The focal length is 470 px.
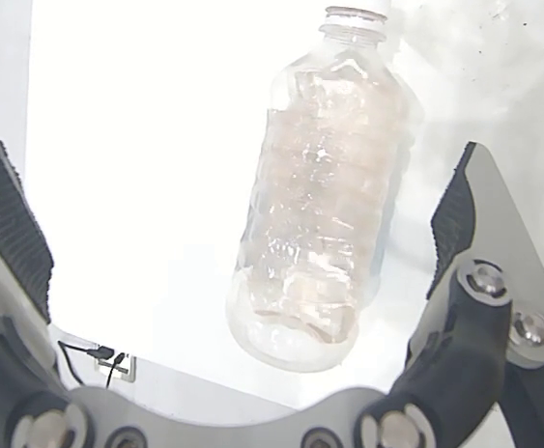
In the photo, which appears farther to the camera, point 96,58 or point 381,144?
point 96,58

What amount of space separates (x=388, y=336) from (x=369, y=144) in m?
0.121

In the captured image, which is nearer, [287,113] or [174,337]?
[287,113]

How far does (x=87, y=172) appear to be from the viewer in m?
0.310

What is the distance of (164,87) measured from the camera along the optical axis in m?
0.280

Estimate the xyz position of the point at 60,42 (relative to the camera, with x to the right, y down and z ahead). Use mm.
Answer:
(-147, -124, 292)

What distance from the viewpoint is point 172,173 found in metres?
0.293

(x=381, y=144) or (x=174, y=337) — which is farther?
(x=174, y=337)

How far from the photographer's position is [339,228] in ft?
0.722

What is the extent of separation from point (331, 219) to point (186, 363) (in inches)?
6.43

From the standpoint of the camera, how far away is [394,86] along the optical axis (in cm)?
21.9

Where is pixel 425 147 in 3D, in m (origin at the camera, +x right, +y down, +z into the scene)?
(0.081, -0.040, 0.248)

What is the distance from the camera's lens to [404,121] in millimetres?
223

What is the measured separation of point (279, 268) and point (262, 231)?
0.76 inches

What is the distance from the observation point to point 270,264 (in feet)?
0.754

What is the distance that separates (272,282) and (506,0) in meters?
0.180

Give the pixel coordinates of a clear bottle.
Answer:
(325, 182)

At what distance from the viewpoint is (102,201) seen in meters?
0.312
